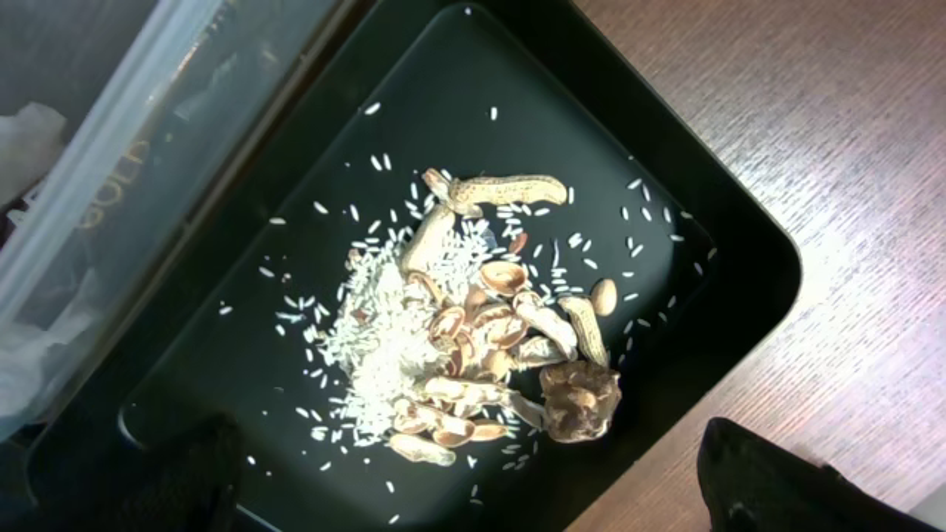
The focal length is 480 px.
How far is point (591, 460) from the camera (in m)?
0.217
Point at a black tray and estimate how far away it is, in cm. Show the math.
Position in the image: (435, 59)
Opposite edges: (242, 183), (615, 477)
Size in the image = sqrt((615 - 242)^2 + (477 - 183)^2) = 475 px
Physical size ≈ 19.5 cm
Distance = focal length * physical size / size in the image = 480 * 19.5 / 475 = 19.7 cm
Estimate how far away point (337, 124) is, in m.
0.198
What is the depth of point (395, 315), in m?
0.213
